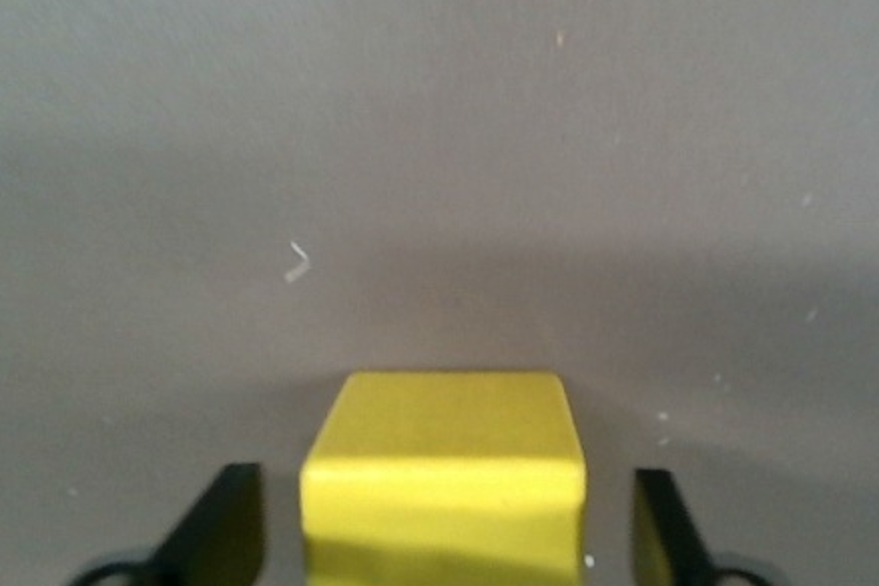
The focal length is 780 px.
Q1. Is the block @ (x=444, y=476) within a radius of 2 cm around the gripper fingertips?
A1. no

